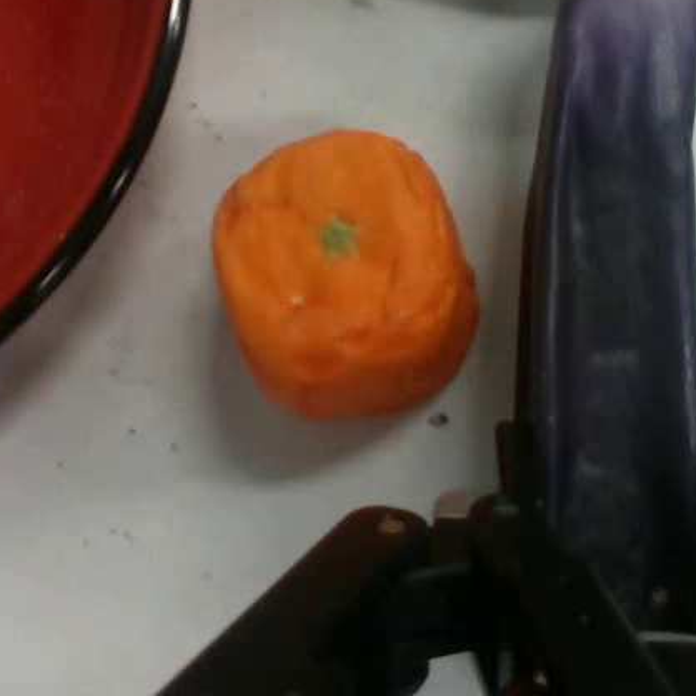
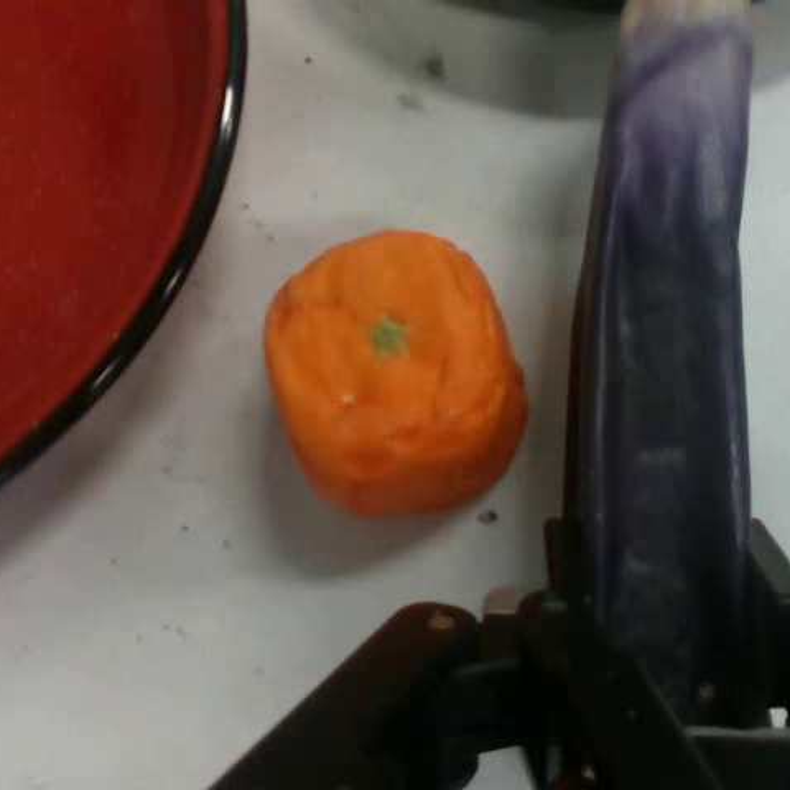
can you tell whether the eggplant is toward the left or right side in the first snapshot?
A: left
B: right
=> B: right
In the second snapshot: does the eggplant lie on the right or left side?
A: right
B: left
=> A: right
